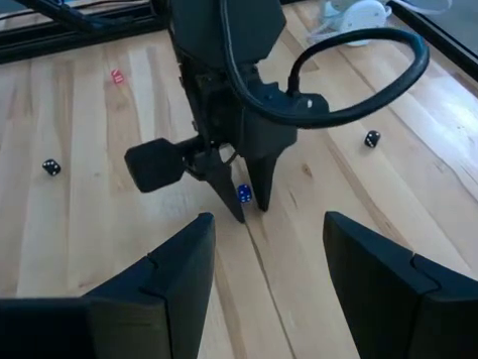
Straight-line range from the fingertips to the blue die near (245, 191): 9.4 inches.
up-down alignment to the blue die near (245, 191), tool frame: 3.2 inches down.
